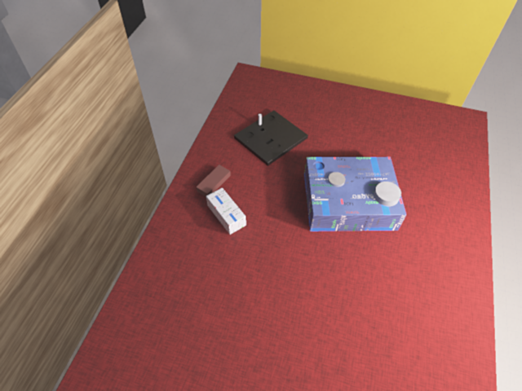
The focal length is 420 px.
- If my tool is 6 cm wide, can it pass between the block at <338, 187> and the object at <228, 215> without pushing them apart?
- yes
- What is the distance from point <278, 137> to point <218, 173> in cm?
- 17 cm
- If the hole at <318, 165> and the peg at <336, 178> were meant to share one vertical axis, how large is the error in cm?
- 5 cm
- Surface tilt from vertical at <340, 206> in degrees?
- 90°
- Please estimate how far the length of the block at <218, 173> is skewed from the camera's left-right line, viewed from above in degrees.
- 55°
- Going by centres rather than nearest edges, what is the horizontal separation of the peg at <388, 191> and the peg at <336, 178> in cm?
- 10 cm
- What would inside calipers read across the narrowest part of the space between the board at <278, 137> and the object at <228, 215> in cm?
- 13 cm
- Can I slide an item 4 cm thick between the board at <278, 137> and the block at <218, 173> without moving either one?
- yes
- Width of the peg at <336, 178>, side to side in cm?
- 3 cm
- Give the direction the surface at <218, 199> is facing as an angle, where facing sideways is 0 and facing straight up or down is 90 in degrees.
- 90°
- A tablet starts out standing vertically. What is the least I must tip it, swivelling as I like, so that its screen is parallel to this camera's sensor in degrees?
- 53°
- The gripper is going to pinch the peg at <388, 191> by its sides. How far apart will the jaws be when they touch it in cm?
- 5 cm
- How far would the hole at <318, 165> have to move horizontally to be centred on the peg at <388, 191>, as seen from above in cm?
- 15 cm
